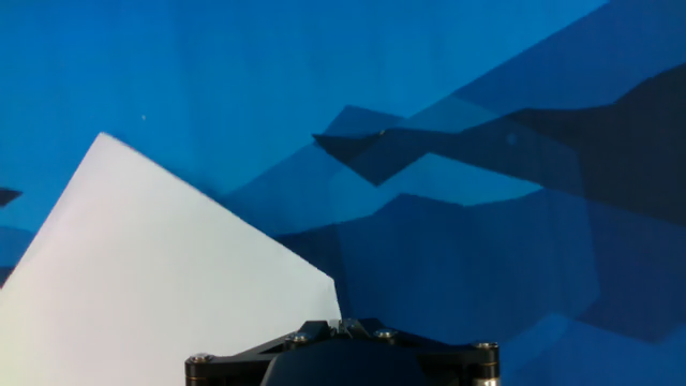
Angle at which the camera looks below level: 86 deg
